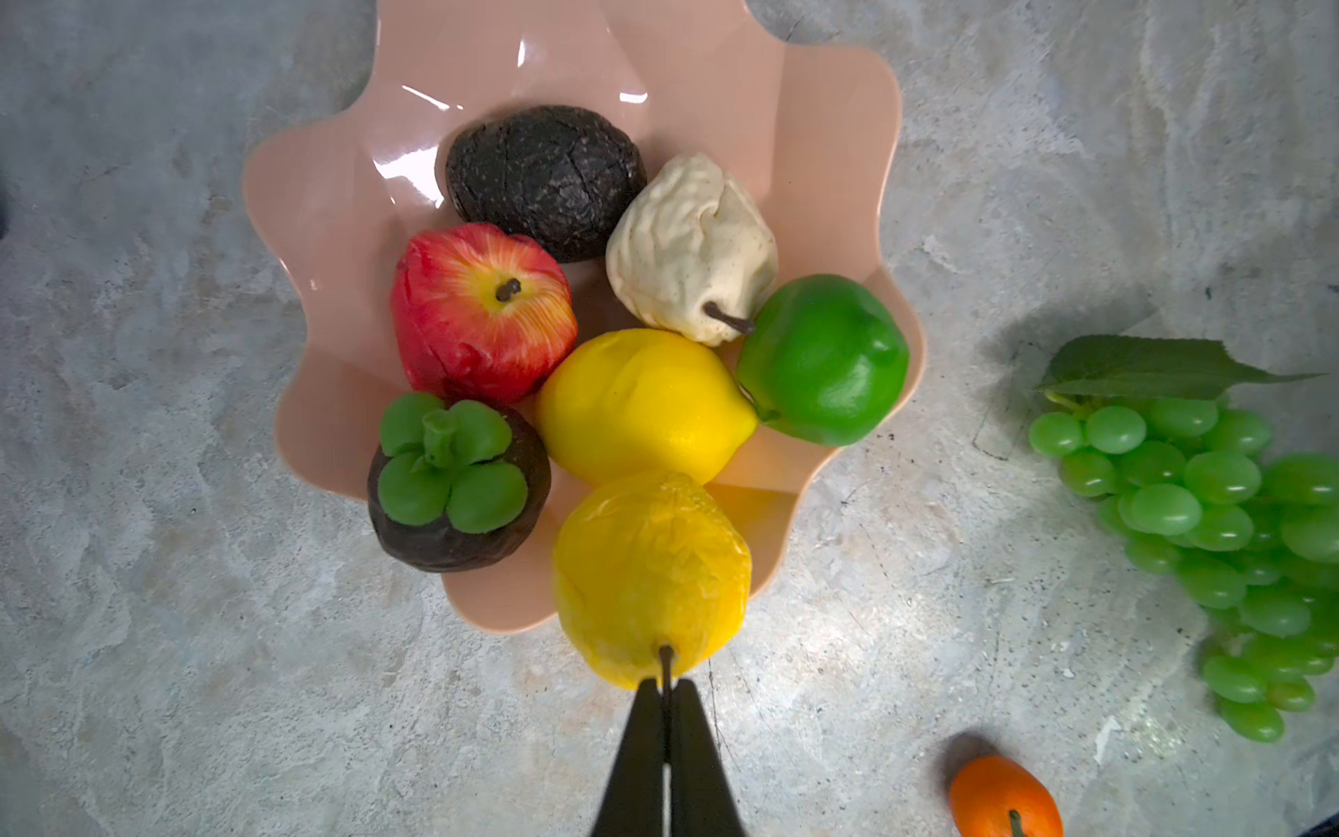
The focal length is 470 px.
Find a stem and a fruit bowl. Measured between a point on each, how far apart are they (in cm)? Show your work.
Stem: pixel (713, 312), depth ≈ 14.5 cm
Fruit bowl: pixel (792, 114), depth ≈ 18.9 cm
Offset in the image plane ≈ 9.3 cm
Depth offset = 18.9 - 14.5 = 4.4 cm
Total distance = √(offset in the image plane² + depth offset²) = √(9.3² + 4.4²) = 10.3 cm
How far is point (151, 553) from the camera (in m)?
0.249
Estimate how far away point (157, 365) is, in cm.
24.8
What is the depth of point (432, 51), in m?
0.187
